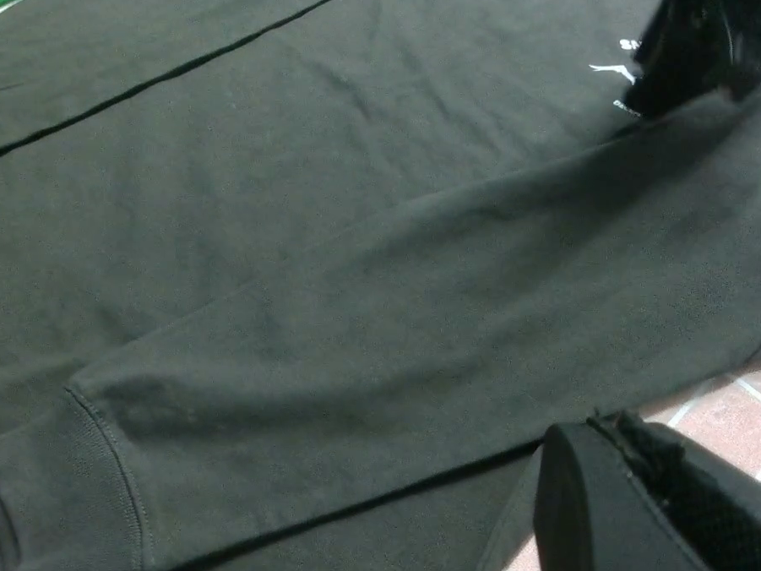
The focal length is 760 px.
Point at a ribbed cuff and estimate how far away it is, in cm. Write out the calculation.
Location: (51, 465)
Endpoints: (5, 509), (125, 482)
Size in pixels = √((125 − 5)² + (509 − 482)²) = 123 px
Real size ≈ 5.3 cm
Distance from the camera = focal length × real size / size in pixels = 760 × 5.3 / 123 = 32.7 cm
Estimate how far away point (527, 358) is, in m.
0.37
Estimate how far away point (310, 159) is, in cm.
45.6
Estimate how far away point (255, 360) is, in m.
0.38
